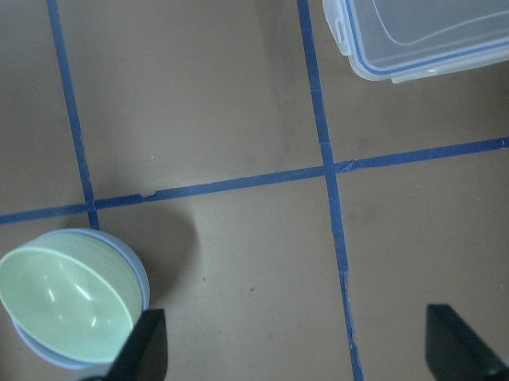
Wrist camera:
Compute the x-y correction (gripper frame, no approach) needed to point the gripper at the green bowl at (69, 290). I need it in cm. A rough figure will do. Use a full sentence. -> The in-plane displacement from the gripper axis to the green bowl at (69, 290) amounts to 20 centimeters left and 10 centimeters down.
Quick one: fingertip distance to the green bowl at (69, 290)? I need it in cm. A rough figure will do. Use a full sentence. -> The separation between the fingertips and the green bowl measures 34 centimeters.
